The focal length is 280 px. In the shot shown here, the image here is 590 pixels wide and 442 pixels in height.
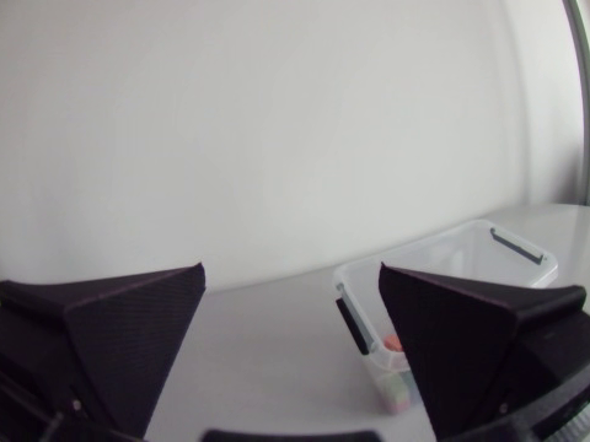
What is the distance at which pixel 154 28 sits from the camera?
1.528 feet

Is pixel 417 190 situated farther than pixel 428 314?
Yes

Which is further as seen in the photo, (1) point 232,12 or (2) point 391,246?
(2) point 391,246

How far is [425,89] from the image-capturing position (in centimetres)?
60.8

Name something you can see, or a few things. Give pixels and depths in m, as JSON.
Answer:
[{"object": "container", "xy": [450, 259], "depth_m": 0.433}]

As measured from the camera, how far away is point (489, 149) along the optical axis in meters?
0.697

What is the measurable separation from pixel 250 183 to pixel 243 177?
0.020 metres

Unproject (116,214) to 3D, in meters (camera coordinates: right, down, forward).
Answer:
(-0.449, -0.009, 0.599)

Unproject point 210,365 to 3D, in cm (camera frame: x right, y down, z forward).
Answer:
(-15.7, 27.6, 46.2)

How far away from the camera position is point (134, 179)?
1.904 ft

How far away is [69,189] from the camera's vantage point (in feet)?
1.819

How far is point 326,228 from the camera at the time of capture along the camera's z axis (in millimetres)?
695

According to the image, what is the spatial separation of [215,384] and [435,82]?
0.850 m

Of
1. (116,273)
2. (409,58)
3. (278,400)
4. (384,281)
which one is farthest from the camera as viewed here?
(116,273)

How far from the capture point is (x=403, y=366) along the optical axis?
0.232m

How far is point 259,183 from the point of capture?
0.631 m

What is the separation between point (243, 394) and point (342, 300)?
0.242m

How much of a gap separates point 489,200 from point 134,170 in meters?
1.044
